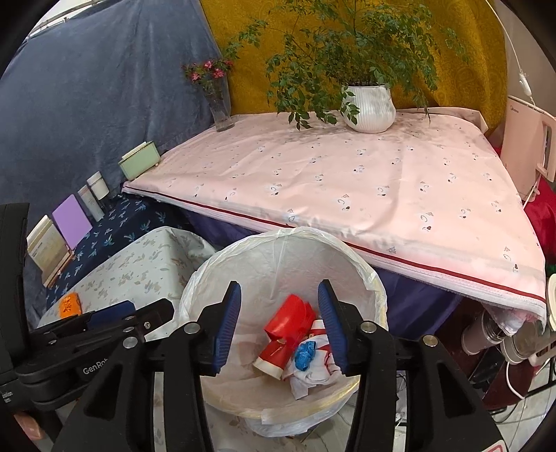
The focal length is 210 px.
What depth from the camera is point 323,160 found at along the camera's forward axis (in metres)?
0.435

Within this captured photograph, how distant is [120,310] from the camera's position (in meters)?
0.156

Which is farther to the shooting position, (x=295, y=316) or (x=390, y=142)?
(x=390, y=142)

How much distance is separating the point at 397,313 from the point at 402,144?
0.470m

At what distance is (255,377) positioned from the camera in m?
0.300

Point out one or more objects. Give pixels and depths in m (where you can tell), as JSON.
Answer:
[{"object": "blue wad", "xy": [304, 355], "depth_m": 0.322}, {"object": "red paper cup", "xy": [278, 351], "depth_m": 0.344}, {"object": "red wrapper", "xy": [290, 318], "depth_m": 0.359}, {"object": "round trash bin", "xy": [377, 281], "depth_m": 0.212}, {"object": "orange packet", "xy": [70, 304]}]

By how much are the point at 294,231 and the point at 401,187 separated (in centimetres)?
19.0

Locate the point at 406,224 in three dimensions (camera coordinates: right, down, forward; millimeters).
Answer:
(163, -12, 242)

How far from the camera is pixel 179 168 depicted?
26.64 inches

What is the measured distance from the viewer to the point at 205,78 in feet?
2.562

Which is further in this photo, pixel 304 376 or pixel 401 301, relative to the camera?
pixel 401 301

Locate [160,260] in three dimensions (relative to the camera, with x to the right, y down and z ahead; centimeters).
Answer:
(-23.0, 5.3, 36.8)

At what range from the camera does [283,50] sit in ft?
2.127

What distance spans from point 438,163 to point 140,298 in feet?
2.036

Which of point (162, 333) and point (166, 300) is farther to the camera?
point (162, 333)

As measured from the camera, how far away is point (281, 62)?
0.411 meters

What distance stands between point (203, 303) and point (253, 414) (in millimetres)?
173

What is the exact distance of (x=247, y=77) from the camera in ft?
2.791
